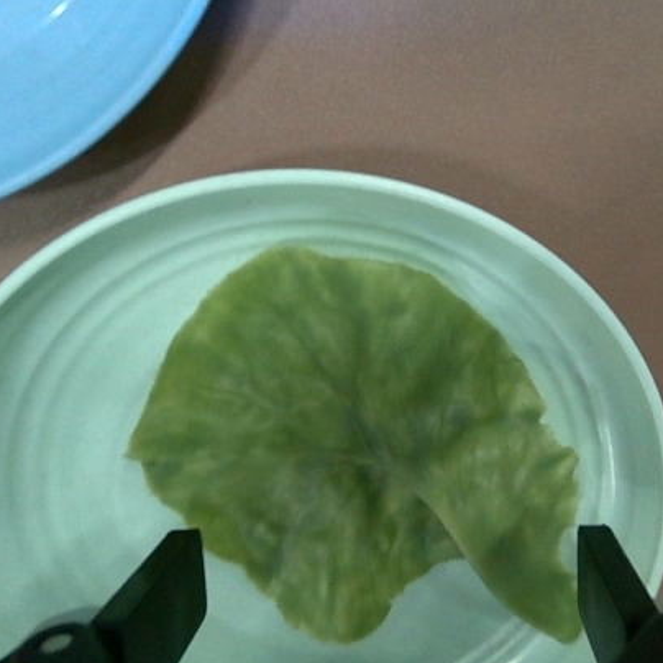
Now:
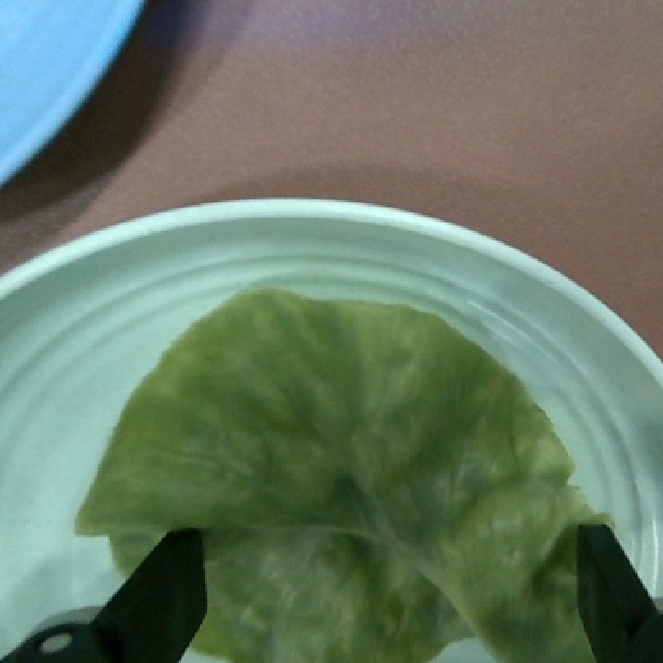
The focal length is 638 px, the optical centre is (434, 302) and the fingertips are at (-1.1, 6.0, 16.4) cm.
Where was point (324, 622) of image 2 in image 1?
[327, 537]
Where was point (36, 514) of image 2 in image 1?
[88, 433]
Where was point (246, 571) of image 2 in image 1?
[262, 491]
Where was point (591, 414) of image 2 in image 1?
[562, 367]
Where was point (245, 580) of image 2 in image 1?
[260, 498]
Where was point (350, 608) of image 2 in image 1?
[351, 525]
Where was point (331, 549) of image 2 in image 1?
[337, 474]
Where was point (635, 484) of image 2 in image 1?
[597, 429]
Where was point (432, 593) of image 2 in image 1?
[422, 517]
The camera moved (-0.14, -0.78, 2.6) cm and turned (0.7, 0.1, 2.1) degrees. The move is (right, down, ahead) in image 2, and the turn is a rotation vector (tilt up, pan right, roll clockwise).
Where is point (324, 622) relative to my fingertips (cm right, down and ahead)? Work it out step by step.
Same point in image 1: (327, 537)
Lens distortion: small
Corrected for the turn = (327, 537) rotated by (-0.7, -0.1, -2.1) degrees = (334, 550)
Disparity in y = 550 - 622 = -72 px
Pixels from centre = 550 - 302 = 248 px
Depth = (focal length * move down - pixels from centre * move ahead) / disparity = (638 * (-0.78) - 248 * 2.6) / (-72) = (-497.64 - 644.8) / (-72) = -1142.44 / (-72) = 15.9 cm
Right of the camera = (x - centre x) * depth / focal length = (324 - 434) * 15.9 / 638 = -2.7 cm
Down from the camera = (y - centre y) * depth / focal length = (622 - 302) * 15.9 / 638 = 8.0 cm
From the fingertips = (right, down, depth) - fingertips = (-2.7, 8.0, 15.9) - (-1.1, 6.0, 16.4) = (-1.6, 2.0, -0.5) cm
Would closing now pinch that exact spot? no
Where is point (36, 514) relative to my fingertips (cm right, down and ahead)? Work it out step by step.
Same point in image 1: (88, 433)
Lens distortion: small
Corrected for the turn = (88, 433) rotated by (-0.7, -0.1, -2.1) degrees = (91, 454)
Disparity in y = 454 - 514 = -60 px
Pixels from centre = 454 - 302 = 152 px
Depth = (focal length * move down - pixels from centre * move ahead) / disparity = (638 * (-0.78) - 152 * 2.6) / (-60) = (-497.64 - 395.2) / (-60) = -892.84 / (-60) = 14.9 cm
Right of the camera = (x - centre x) * depth / focal length = (36 - 434) * 14.9 / 638 = -9.3 cm
Down from the camera = (y - centre y) * depth / focal length = (514 - 302) * 14.9 / 638 = 5.0 cm
From the fingertips = (right, down, depth) - fingertips = (-9.3, 5.0, 14.9) - (-1.1, 6.0, 16.4) = (-8.2, -1.0, -1.5) cm
Would closing now pinch that exact spot? no
